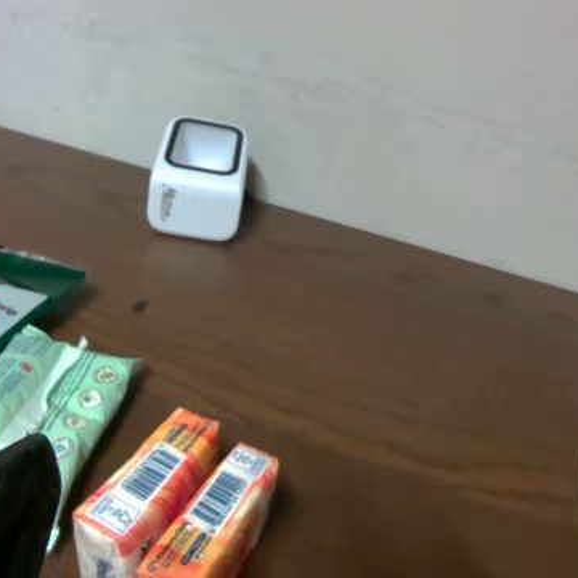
Is the scanner narrow enough to fit between the fingers when they open to 10 centimetres?
Yes.
Taking the scanner as the starting point, is the orange boxes @ (175, 492) up or down in the frame?
Down.
Toward which side of the image, left or right, must the orange boxes @ (175, 492) move to be horizontally centred?
Right.
Which is true of the orange boxes @ (175, 492) compared with the scanner: it is farther from the camera, or it is closer to the camera?
Closer.
Would moving the scanner left or right bring it to the horizontal centre of the image?
Right.
